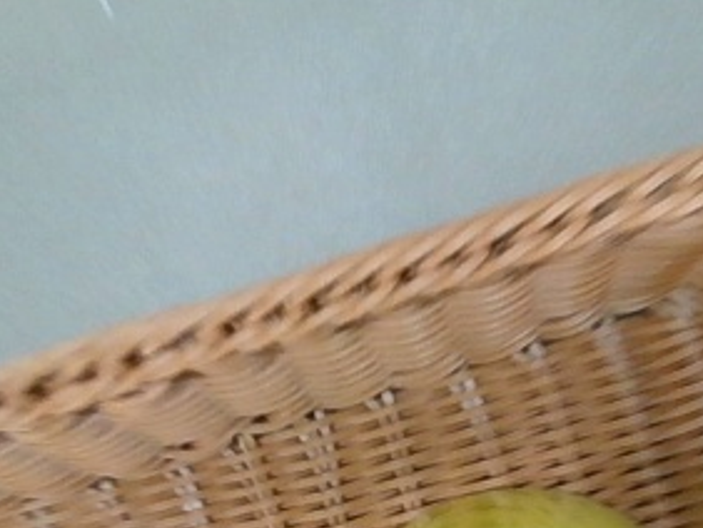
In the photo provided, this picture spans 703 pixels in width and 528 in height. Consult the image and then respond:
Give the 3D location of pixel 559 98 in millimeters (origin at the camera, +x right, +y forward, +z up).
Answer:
(59, 283, 46)

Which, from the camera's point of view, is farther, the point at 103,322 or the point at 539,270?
the point at 103,322

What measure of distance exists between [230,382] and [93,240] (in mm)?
75

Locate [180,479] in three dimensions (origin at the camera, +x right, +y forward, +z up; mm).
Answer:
(-50, 276, -63)

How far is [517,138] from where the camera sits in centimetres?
28.3

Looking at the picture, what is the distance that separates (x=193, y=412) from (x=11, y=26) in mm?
126

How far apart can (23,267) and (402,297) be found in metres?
0.125

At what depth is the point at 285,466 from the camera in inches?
10.85

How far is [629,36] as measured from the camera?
0.926 ft

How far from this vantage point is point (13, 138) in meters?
0.287

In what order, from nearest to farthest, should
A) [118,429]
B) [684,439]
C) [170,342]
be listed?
[170,342] → [118,429] → [684,439]

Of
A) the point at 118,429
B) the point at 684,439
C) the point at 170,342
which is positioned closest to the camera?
the point at 170,342

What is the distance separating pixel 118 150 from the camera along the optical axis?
286mm

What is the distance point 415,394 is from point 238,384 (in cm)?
5.8

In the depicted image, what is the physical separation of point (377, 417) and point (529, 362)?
0.152 feet

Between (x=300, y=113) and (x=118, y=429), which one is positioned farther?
(x=300, y=113)

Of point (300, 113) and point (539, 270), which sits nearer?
point (539, 270)

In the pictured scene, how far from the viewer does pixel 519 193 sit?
28.3 centimetres

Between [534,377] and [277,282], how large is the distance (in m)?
0.092

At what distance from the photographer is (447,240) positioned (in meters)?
0.220

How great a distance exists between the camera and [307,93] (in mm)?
285

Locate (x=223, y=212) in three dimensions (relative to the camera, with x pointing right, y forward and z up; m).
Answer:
(-0.037, 0.285, 0.014)

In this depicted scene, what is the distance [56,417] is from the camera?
223 mm
